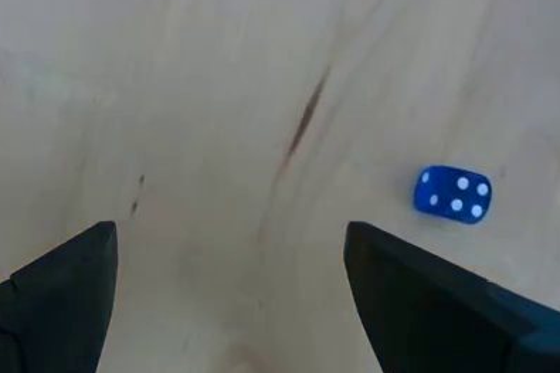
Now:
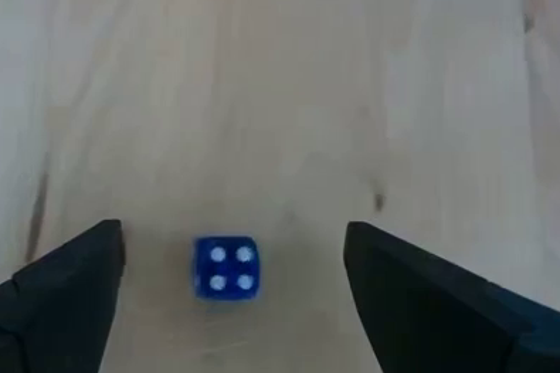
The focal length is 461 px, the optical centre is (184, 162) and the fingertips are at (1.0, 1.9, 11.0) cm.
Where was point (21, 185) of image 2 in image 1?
[303, 84]
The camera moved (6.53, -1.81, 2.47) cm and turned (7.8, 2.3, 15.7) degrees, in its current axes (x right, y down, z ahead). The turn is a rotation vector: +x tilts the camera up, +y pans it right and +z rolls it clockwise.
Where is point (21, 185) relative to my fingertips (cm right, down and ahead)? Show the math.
Match in image 1: (303, 84)
Lens distortion: small
Corrected for the turn = (303, 84) rotated by (-7.8, -2.3, -15.7) degrees = (265, 121)
Parallax in x = 265 - 21 = 244 px
Pixels from centre = 265 - 184 = 81 px
Depth = (focal length * move right - pixels from centre * move ahead) / parallax = (461 * 6.53 - 81 * 2.47) / 244 = (3010.33 - 200.07) / 244 = 2810.26 / 244 = 11.5 cm
Right of the camera = (x - centre x) * depth / focal length = (21 - 184) * 11.5 / 461 = -4.1 cm
Down from the camera = (y - centre y) * depth / focal length = (185 - 162) * 11.5 / 461 = 0.6 cm
From the fingertips = (right, down, depth) - fingertips = (-4.1, 0.6, 11.5) - (1.0, 1.9, 11.0) = (-5.1, -1.3, 0.5) cm
Between the fingers? no
